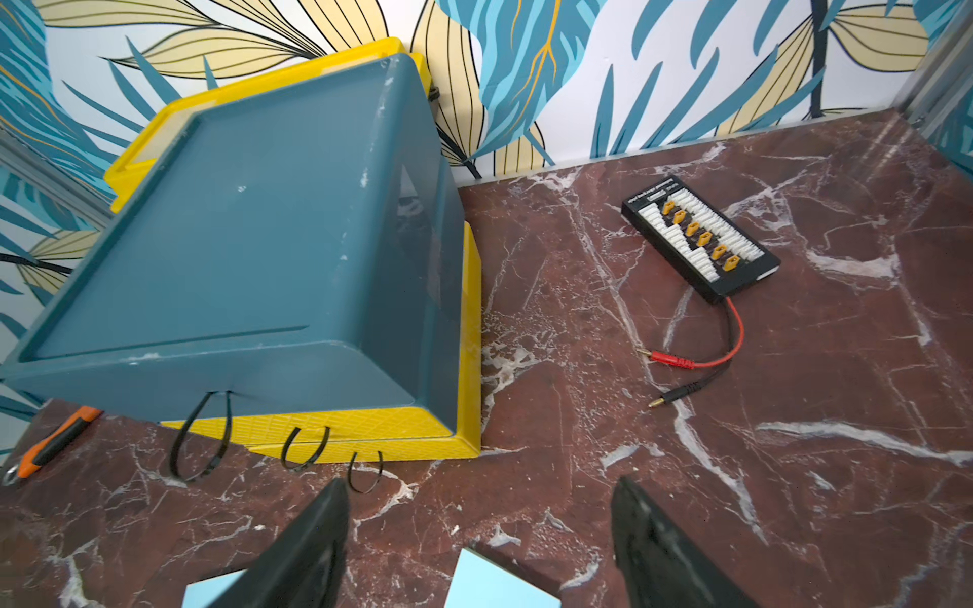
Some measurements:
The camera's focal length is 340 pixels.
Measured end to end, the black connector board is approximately 140 mm.
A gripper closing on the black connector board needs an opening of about 72 mm.
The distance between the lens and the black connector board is 331 mm.
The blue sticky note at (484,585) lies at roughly 252 mm from the camera.
